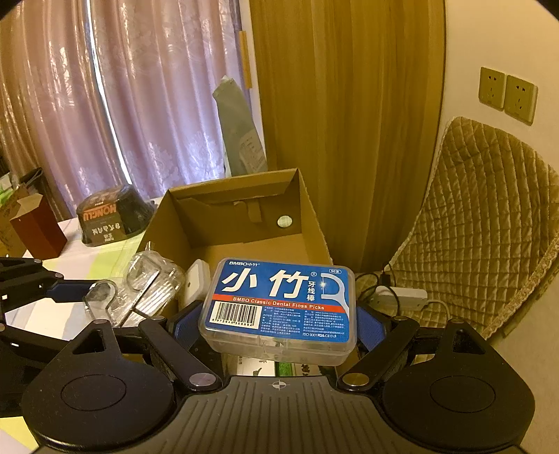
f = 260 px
What's nearer the camera in this picture, the point at <443, 152> or the point at <232, 63>? Reply in plain English. The point at <443, 152>, I think.
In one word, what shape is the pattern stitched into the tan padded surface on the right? Diamond
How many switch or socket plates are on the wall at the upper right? There are two plates side by side on the wall.
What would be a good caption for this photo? A gripper holds a blue-labelled container in front of an open box by a curtained window.
Is the point at pixel <146, 293> or the quilted chair at pixel <481, 224> the nearer one? Reply in plain English. That's the point at pixel <146, 293>.
What distance separates the power strip at pixel <401, 296> from the camera (cm)? Reply in plain English. Close to 63.2 centimeters.
